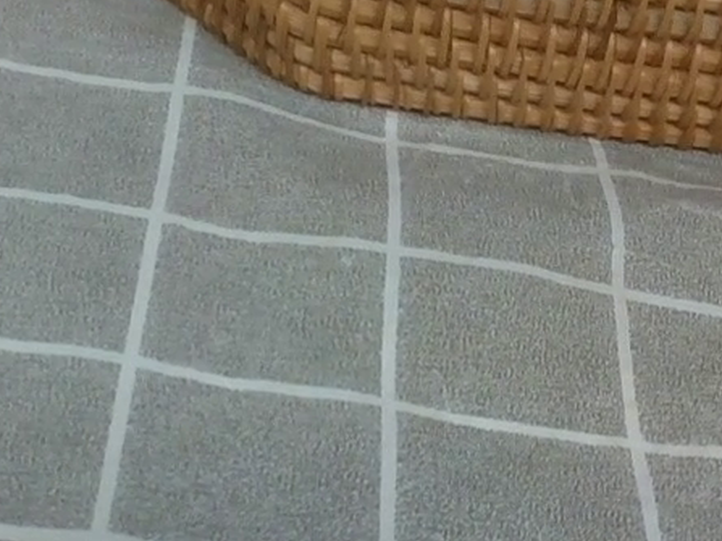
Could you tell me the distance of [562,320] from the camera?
0.970 feet

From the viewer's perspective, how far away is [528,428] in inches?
10.70

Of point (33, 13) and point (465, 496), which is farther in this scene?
point (33, 13)

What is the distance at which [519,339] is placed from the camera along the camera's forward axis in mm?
289

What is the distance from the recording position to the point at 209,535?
0.24m

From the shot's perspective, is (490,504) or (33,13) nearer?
(490,504)

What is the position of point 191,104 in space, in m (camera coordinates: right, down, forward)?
(-0.037, -0.037, 0.322)

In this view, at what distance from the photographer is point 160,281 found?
27.9cm

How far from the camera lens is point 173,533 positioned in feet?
0.78

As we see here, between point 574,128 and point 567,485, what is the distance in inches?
4.20

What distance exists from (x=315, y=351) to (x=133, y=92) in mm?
82

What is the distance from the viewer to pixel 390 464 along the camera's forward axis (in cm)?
25.7

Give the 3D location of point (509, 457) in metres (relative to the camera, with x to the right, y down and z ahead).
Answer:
(0.027, 0.034, 0.265)

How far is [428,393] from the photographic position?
0.27 m

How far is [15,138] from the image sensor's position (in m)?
0.30

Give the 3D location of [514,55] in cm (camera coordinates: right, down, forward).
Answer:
(3.4, -4.8, 32.7)

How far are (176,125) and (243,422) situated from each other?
3.30 inches

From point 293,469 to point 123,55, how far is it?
0.396ft

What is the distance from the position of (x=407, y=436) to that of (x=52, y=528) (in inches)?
2.64

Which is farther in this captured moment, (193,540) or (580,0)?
(580,0)

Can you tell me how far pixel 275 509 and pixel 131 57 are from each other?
12.8 centimetres
